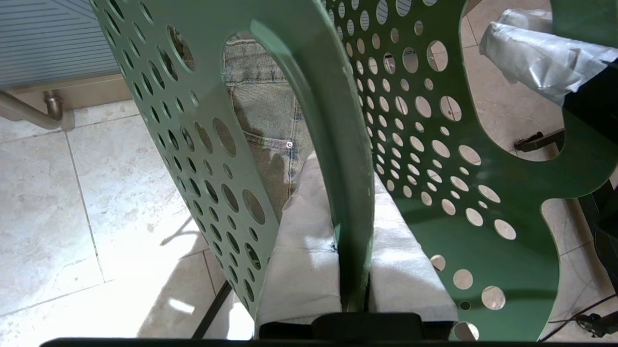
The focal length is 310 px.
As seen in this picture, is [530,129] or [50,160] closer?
[50,160]

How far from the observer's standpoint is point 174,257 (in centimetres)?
70.2

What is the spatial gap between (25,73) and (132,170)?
246mm

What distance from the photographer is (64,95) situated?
0.630 meters

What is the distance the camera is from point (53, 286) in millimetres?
631

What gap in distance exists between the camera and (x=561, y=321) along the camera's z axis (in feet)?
2.627

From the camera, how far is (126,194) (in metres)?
0.682

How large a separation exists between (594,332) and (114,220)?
3.872ft

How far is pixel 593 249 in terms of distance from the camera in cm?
83.5

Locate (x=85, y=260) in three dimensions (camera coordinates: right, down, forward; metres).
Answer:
(-0.469, 0.173, 0.650)

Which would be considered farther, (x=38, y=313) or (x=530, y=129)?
(x=530, y=129)

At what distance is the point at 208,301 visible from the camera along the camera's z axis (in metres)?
0.711

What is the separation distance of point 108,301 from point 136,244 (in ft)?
0.424

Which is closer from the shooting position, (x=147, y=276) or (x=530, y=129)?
(x=147, y=276)

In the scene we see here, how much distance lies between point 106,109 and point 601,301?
1.320 m

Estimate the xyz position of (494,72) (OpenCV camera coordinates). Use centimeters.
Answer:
(59.9, -34.4, 99.3)

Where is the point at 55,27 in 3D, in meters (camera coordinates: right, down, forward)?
(-0.383, -0.230, 0.468)

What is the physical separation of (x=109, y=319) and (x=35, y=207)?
0.908 feet

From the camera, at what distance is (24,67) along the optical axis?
1.703ft

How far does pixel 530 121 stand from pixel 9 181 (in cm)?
131.6

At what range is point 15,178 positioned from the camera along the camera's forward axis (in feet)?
2.044
